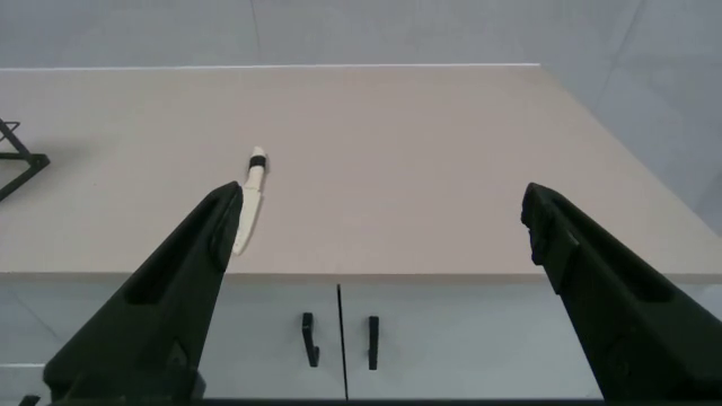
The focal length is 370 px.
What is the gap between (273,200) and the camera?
454 mm

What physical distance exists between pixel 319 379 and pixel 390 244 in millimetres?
323

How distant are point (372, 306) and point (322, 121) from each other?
0.996ft

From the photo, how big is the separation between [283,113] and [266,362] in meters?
0.395

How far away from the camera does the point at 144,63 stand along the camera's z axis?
84.2 cm

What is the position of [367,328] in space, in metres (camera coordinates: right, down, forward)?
(0.012, 0.162, 0.481)

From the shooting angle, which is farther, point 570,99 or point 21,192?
point 570,99

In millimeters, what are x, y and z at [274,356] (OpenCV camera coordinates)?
(-122, 223, 536)

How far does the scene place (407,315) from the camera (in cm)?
45.4

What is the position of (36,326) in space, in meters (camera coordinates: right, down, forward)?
(-0.431, 0.162, 0.487)

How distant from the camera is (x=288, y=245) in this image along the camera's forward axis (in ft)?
1.320

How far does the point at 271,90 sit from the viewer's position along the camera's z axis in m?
0.670

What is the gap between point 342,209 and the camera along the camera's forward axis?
17.43 inches

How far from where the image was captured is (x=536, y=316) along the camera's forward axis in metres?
0.441

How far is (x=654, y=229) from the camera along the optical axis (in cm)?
42.0

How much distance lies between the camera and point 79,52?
832 mm

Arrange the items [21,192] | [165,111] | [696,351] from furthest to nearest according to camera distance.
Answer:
[165,111] > [21,192] > [696,351]

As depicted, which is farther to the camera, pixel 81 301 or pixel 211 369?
pixel 211 369

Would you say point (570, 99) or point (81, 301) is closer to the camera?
point (81, 301)

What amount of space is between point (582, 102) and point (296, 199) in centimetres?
81.0

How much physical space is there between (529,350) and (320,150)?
0.399 meters

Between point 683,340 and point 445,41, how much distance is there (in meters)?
0.845

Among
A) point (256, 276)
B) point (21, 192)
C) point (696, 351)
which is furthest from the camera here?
point (21, 192)
